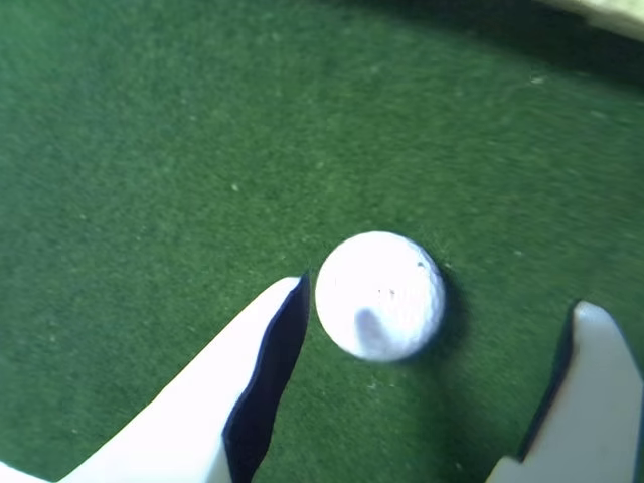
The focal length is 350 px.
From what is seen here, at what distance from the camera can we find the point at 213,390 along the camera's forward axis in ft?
0.23

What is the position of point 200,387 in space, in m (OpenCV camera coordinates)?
(-0.019, 0.025, 0.070)

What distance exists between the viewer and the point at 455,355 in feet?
0.46

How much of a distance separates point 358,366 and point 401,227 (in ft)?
0.20

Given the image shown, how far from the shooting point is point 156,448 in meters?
0.06

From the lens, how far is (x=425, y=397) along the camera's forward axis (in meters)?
0.14

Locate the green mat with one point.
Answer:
[152, 132]

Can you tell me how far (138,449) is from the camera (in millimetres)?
60

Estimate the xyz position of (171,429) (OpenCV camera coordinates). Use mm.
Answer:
(-22, 30, 63)

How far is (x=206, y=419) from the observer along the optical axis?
2.52 inches

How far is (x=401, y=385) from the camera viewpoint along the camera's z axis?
14.6 cm

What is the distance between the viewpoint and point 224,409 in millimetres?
66

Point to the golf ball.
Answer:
(379, 296)
